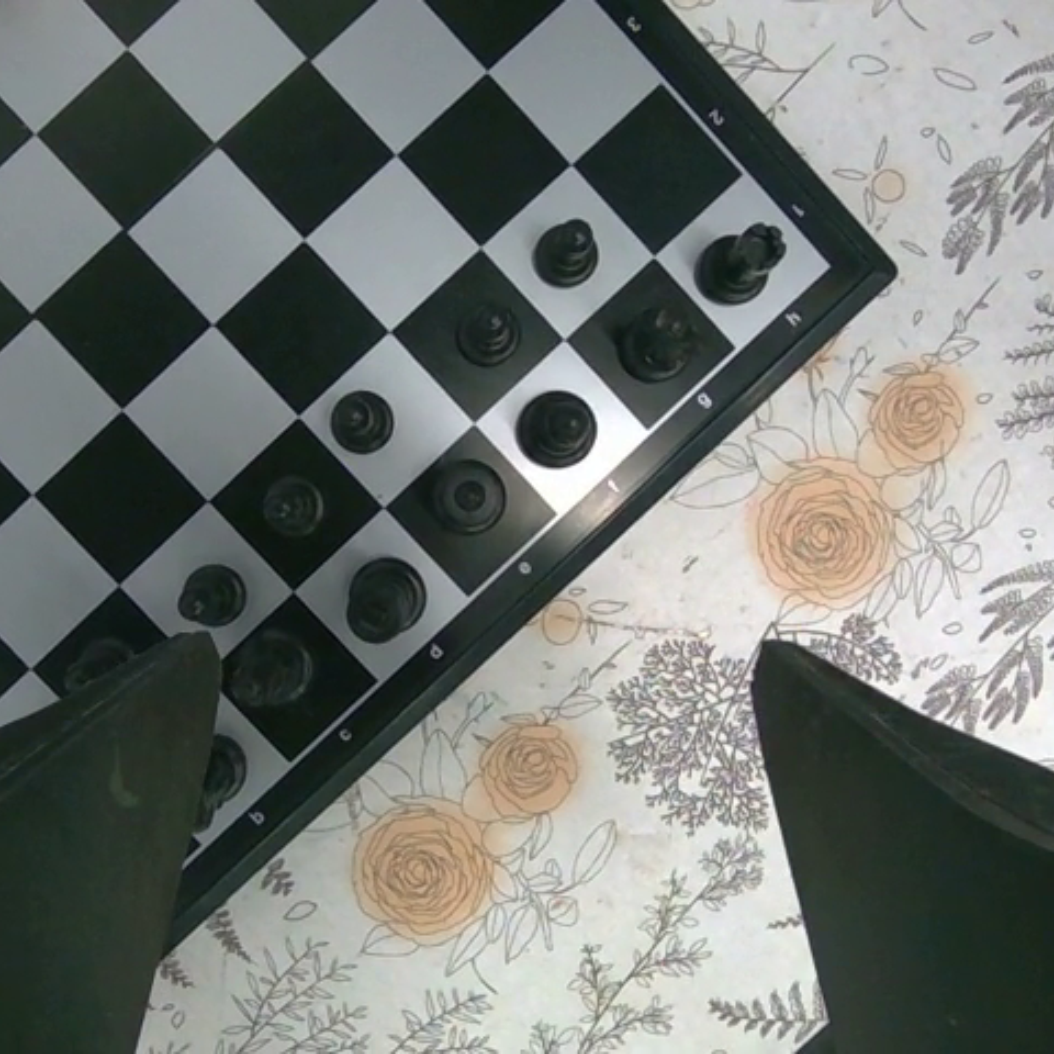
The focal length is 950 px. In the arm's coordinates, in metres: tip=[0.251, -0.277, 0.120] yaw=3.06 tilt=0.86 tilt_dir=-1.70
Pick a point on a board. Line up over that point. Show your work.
Board: at (146, 220)
Where the gripper would land: (474, 606)
Error right in the image ≈ -0.083 m
Error up in the image ≈ 0.098 m
Image right, in the arm's axes = (cos(yaw), sin(yaw)) = (cos(3.06), sin(3.06)) = (-0.997, 0.082)
Image up, in the arm's axes = (-sin(yaw), cos(yaw)) = (-0.082, -0.997)
Move = error right × image right + error up × image up = -0.083 × (-0.997, 0.082) + 0.098 × (-0.082, -0.997) = (0.075, -0.105) m
New position = tip + move = (0.251, -0.277) + (0.075, -0.105) = (0.326, -0.382) m
Distance to move = √(0.075² + (-0.105)²) = 0.129 m
Lined up before moving (within 0.02 m)? 0.129 ≥ 0.02, so no
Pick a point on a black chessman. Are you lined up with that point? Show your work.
Black chessman: at (741, 258)
Where the gripper would land: (474, 606)
Error right in the image ≈ 0.061 m
Error up in the image ≈ 0.084 m
Image right, in the arm's axes = (cos(yaw), sin(yaw)) = (cos(3.06), sin(3.06)) = (-0.997, 0.082)
Image up, in the arm's axes = (-sin(yaw), cos(yaw)) = (-0.082, -0.997)
Move = error right × image right + error up × image up = 0.061 × (-0.997, 0.082) + 0.084 × (-0.082, -0.997) = (-0.068, -0.079) m
New position = tip + move = (0.251, -0.277) + (-0.068, -0.079) = (0.183, -0.356) m
Distance to move = √((-0.068)² + (-0.079)²) = 0.104 m
Lined up (within 0.02 m)? 0.104 ≥ 0.02, so no
